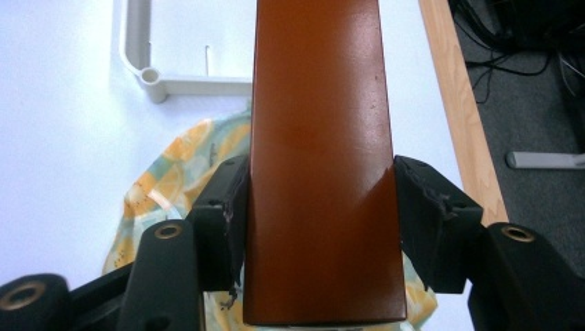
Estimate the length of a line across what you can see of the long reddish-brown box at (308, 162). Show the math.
Physical size ≈ 4.1 cm
Edge pixels: (251, 162), (392, 162)
Size in the image = 392 − 251 = 141 px
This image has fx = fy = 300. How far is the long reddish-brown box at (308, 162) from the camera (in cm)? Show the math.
Distance from the camera = focal length × physical size ÷ size in the image = 300 × 4.1 ÷ 141 = 8.7 cm
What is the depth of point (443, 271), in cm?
7.2
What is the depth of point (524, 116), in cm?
137.8
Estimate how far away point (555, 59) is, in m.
1.553
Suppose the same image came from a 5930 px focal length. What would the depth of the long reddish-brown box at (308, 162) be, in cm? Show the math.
Distance from the camera = focal length × physical size ÷ size in the image = 5930 × 4.1 ÷ 141 = 172.4 cm
